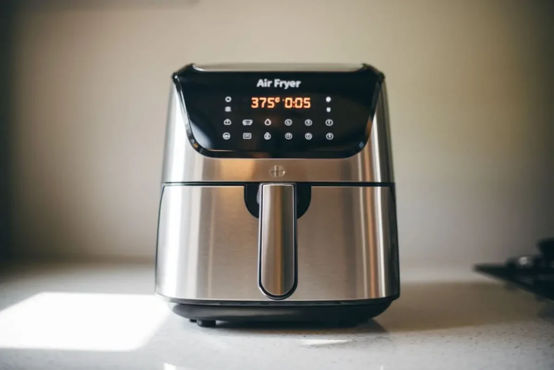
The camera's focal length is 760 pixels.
From the viewpoint of this photo, the stainless steel handle is 87.4 centimetres away.
The picture puts the black control panel at a depth of 92.1 centimetres.
The camera's distance to the surface at <181, 140> comes out to 92.0 centimetres.
The range from the camera to the stainless steel air fryer is 87.9 centimetres.
The surface at <197, 74> has a depth from the camera of 94.1 centimetres.
The surface at <258, 286> is at a depth of 87.7 centimetres.
The estimated depth of the surface at <355, 313> from the camera is 88.8 centimetres.
